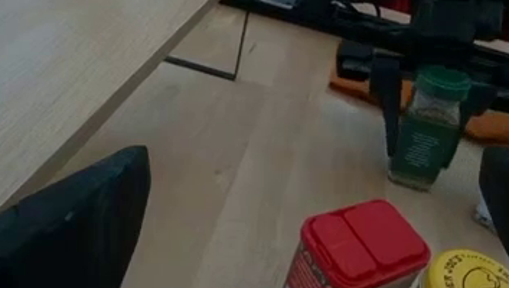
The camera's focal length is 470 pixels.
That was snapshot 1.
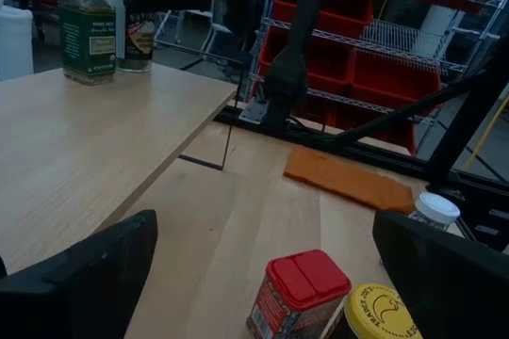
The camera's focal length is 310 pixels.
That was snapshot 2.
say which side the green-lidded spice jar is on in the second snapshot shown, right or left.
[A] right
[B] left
[B]

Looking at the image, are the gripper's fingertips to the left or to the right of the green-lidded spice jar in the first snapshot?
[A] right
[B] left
[B]

